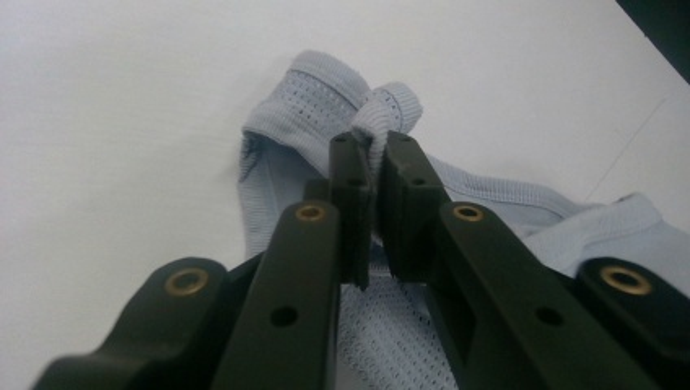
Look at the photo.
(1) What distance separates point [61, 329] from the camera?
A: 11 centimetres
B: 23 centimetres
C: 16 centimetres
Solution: A
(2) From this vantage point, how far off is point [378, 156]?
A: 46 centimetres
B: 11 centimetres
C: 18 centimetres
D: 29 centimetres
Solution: B
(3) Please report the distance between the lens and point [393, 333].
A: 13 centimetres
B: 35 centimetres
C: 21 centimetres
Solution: A
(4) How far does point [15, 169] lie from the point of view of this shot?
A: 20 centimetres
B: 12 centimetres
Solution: B
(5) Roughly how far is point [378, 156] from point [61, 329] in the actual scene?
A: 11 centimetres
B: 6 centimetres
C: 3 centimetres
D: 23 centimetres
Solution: A
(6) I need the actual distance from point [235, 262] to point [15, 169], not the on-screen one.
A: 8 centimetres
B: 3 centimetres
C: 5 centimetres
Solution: A
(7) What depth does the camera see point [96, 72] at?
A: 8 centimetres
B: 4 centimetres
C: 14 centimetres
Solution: C
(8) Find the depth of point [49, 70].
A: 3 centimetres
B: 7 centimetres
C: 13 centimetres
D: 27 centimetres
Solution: C
